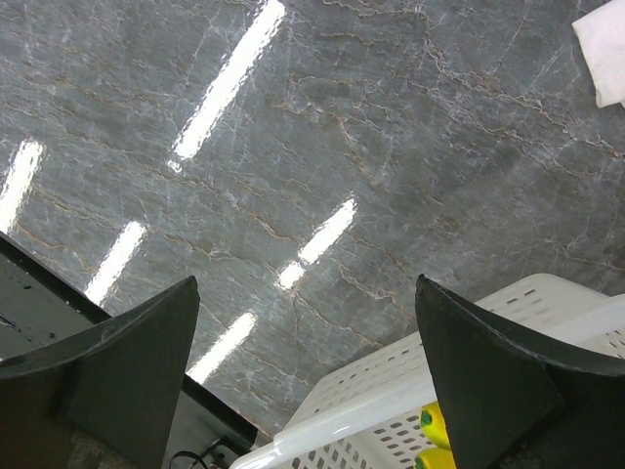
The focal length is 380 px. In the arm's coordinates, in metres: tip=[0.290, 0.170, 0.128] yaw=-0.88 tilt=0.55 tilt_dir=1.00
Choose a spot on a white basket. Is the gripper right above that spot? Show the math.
White basket: pixel (356, 422)
Where the gripper would land: (339, 208)
Error right in the image ~ 0.021 m
Error up in the image ~ -0.076 m
Image right, in the arm's axes = (cos(yaw), sin(yaw)) = (cos(-0.88), sin(-0.88)) = (0.637, -0.771)
Image up, in the arm's axes = (-sin(yaw), cos(yaw)) = (0.771, 0.637)
Move = error right * image right + error up * image up = 0.021 * (0.637, -0.771) + (-0.076) * (0.771, 0.637) = (-0.045, -0.065) m
Goal = tip + move = (0.290, 0.170) + (-0.045, -0.065) = (0.245, 0.105) m
Distance to move = sqrt((-0.045)**2 + (-0.065)**2) = 0.079 m
Lined up (within 0.02 m)? 0.079 >= 0.02, so no
